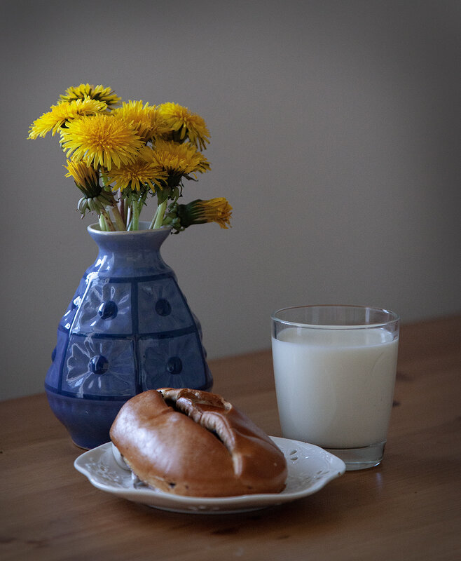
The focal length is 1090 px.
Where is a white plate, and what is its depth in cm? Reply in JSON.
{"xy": [296, 487], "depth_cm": 65.8}
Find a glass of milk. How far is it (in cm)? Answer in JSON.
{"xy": [335, 378], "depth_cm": 71.1}
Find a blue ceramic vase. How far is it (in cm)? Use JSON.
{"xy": [122, 336], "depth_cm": 75.0}
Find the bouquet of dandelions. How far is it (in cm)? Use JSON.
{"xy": [132, 158], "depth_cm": 72.9}
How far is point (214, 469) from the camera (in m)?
0.63
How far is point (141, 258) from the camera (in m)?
0.76
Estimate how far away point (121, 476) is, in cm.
67.3
